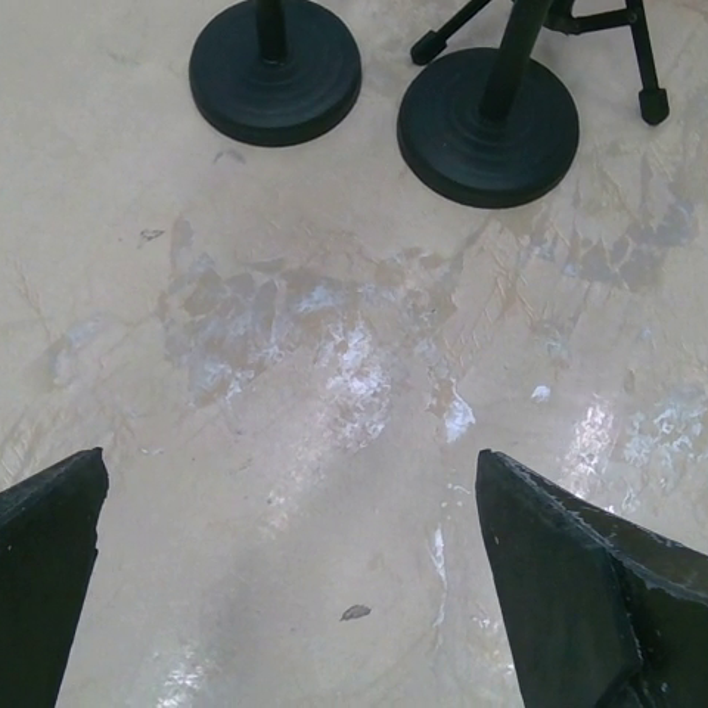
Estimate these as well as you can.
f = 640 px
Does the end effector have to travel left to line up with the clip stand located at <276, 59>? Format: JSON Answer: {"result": true}
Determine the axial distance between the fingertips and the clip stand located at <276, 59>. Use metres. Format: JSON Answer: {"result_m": 0.320}
